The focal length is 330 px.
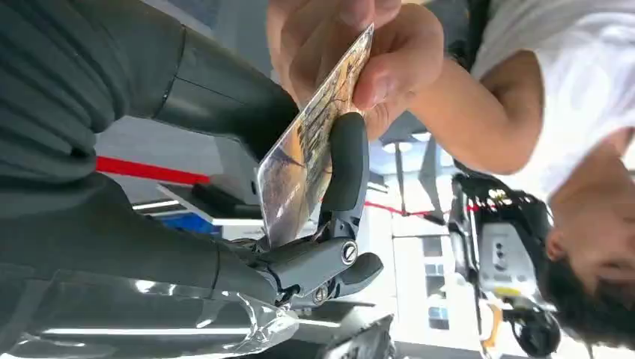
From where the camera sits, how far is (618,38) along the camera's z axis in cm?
48.9

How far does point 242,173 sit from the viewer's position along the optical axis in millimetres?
1026

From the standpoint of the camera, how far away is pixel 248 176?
101.4 cm

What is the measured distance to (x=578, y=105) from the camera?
0.501 m

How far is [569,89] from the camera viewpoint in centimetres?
49.8

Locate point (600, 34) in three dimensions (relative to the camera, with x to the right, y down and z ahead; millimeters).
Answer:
(431, -225, 490)

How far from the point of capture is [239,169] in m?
1.034

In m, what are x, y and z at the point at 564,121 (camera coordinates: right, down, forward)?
(0.390, -0.095, 0.507)

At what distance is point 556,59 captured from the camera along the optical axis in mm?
500

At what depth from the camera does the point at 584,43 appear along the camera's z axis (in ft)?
1.611

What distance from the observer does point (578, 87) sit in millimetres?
496

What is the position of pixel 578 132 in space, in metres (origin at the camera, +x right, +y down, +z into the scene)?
(0.417, -0.079, 0.513)
